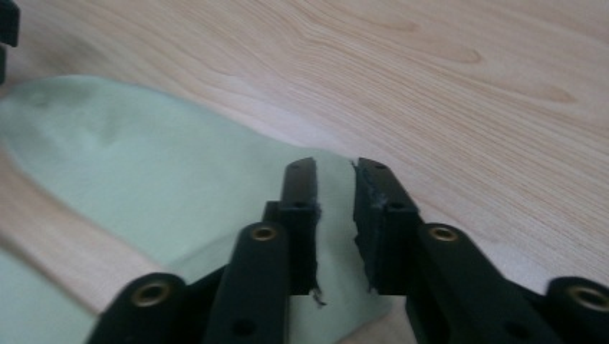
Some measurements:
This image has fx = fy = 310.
The estimated distance from the sock seen at (164, 187) to the point at (470, 85) is one hundred sixty-eight millimetres.
The camera is separated from the point at (326, 280) by one hundred eight millimetres.
Measured from the camera, the farther of the point at (134, 252) and the point at (470, 85) is the point at (470, 85).
The estimated depth of the sock seen at (164, 187) from the camera is one hundred forty-nine millimetres.
The depth of the point at (535, 149) is one hundred fifty-one millimetres.
The straight-line distance between the point at (346, 122) and the point at (535, 149) is ninety-two millimetres.
From the lens, the point at (243, 208) is about one hundred thirty-eight millimetres away.
The distance from the camera to the point at (563, 225) is one hundred thirty-five millimetres.
